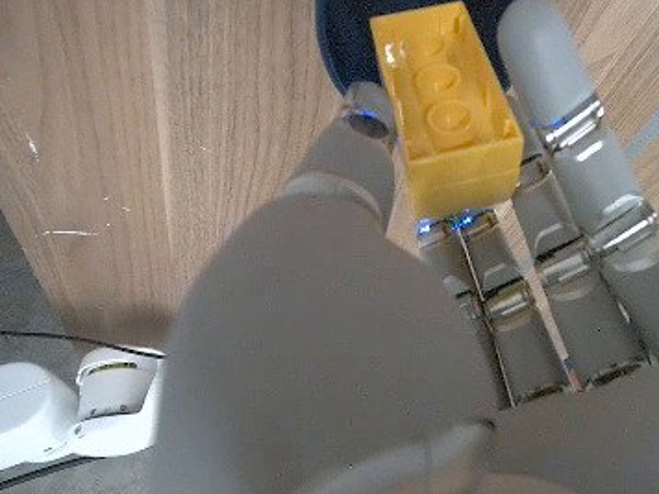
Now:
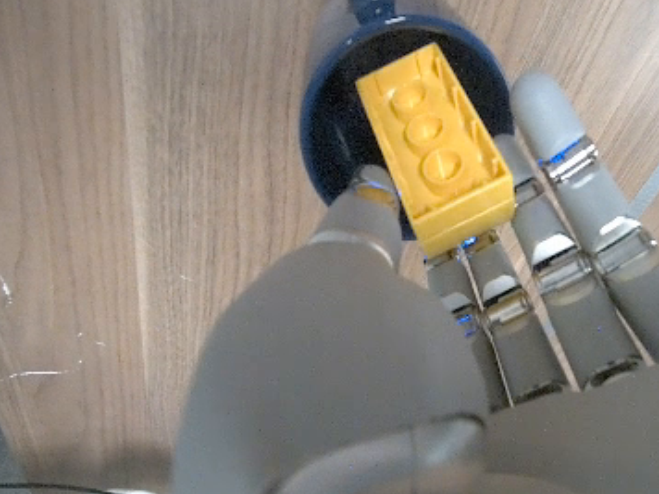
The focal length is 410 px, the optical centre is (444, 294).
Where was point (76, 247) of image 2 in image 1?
[98, 108]
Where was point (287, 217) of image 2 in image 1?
[308, 93]
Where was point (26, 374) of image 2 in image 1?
[58, 233]
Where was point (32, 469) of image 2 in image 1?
[70, 321]
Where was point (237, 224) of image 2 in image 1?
[258, 98]
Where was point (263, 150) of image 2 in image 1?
[286, 17]
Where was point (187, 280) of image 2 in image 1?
[208, 152]
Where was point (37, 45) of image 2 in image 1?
out of view
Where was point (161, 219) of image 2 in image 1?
[182, 85]
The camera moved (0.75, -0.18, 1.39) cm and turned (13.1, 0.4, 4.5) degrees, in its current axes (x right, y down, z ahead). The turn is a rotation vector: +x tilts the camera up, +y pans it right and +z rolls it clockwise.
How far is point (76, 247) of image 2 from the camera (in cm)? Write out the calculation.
Match in image 1: (98, 108)
Lens distortion: small, but non-square pixels can throw off triangulation
Depth ≈ 26.1 cm
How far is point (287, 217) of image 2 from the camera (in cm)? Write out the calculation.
Match in image 1: (308, 93)
Lens distortion: small, but non-square pixels can throw off triangulation
Depth ≈ 28.1 cm
